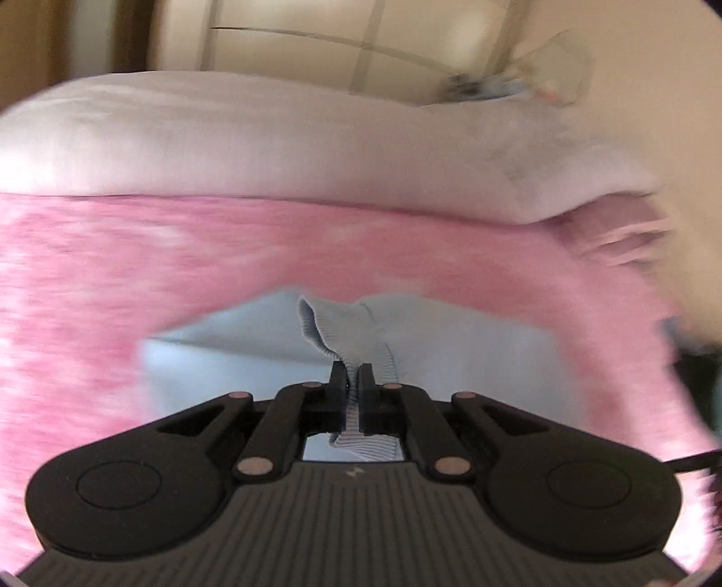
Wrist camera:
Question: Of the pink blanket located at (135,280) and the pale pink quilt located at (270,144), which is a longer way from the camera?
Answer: the pale pink quilt

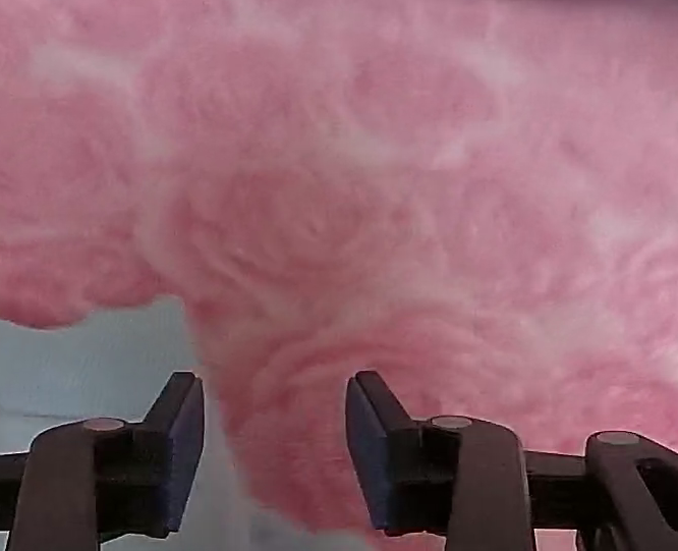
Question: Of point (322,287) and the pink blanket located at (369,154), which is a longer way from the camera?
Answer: the pink blanket located at (369,154)

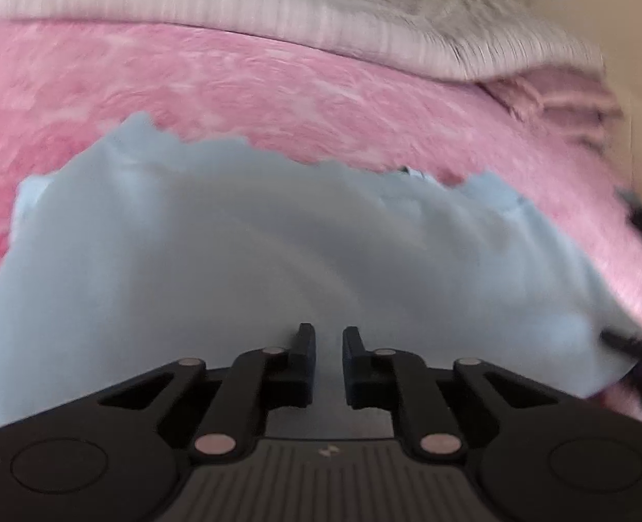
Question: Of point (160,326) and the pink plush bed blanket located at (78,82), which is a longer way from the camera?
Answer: the pink plush bed blanket located at (78,82)

